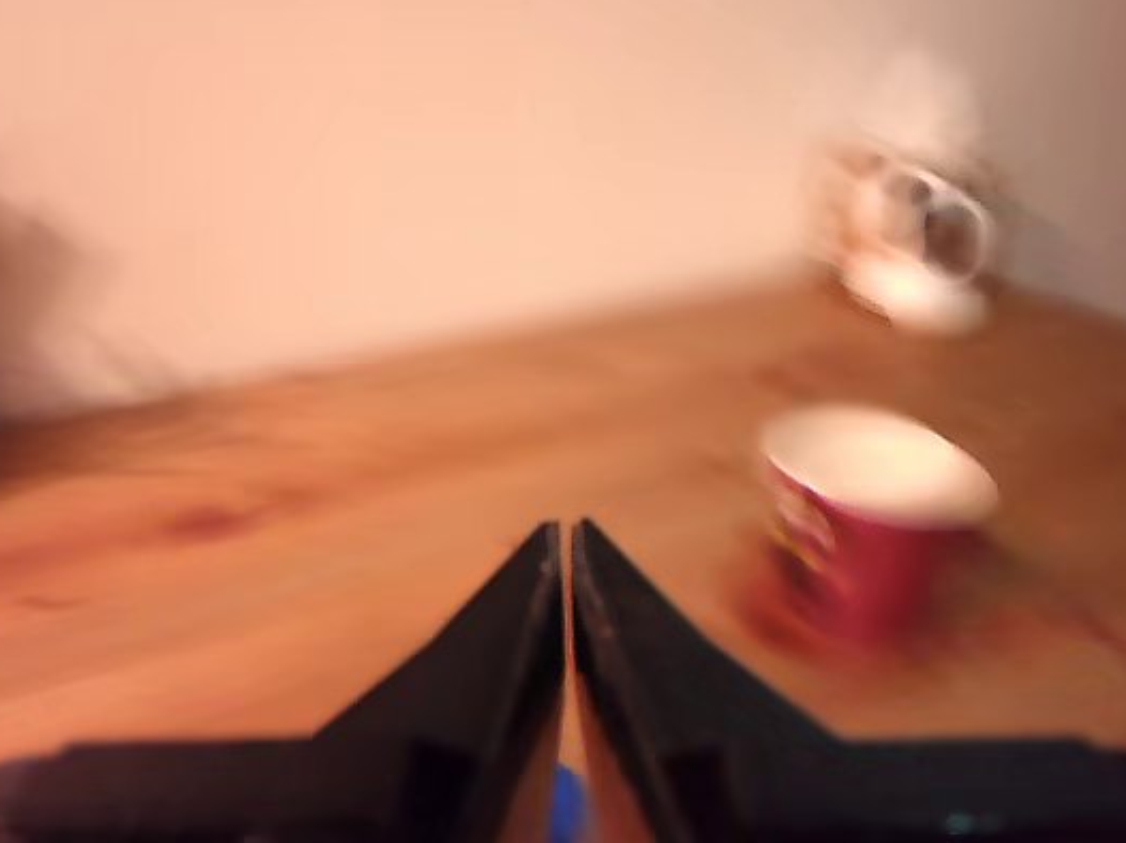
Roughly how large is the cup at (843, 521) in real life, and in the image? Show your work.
Physical span ≈ 10.7 cm
Endpoints: (789, 602), (912, 419)
Span in the image = √((912 − 789)² + (602 − 419)²) = 220 px
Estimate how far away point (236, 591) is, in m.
0.50
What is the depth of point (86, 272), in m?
0.70
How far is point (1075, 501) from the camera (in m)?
0.55
